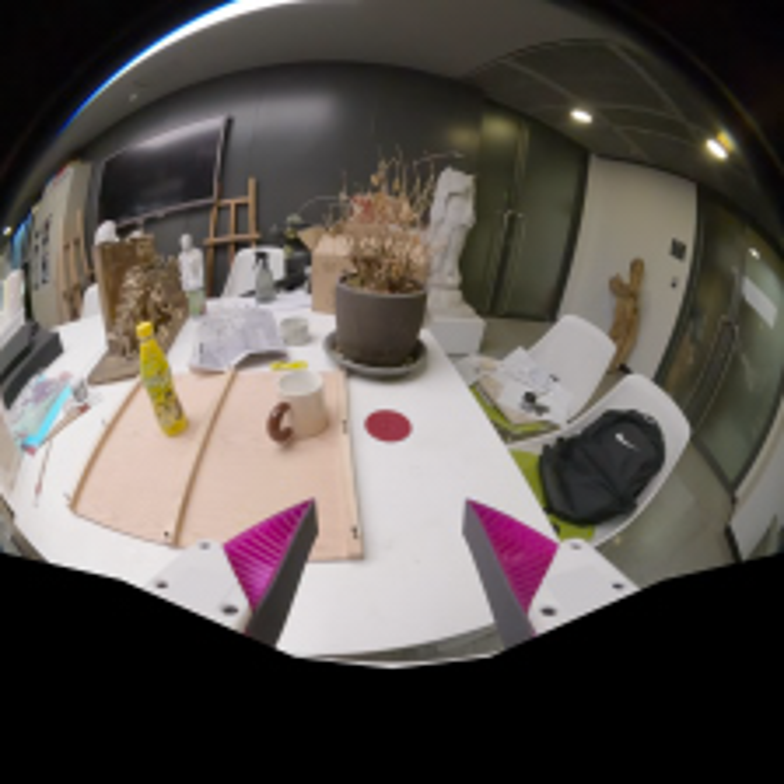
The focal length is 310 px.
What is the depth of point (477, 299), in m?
3.306
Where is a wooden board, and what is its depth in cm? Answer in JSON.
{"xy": [194, 474], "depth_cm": 42.1}
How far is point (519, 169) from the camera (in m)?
2.428
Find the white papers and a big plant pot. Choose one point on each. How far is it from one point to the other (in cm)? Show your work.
White papers: pixel (239, 337), depth ≈ 81.9 cm
Big plant pot: pixel (379, 327), depth ≈ 66.9 cm
Offset in the image plane ≈ 42.5 cm
Depth offset = 81.9 - 66.9 = 15.0 cm
Straight-line distance = sqrt(offset in the image plane^2 + depth offset^2) = sqrt(42.5^2 + 15.0^2) = 45.1 cm
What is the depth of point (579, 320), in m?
1.228
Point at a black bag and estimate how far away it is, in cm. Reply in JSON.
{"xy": [596, 463], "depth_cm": 76.3}
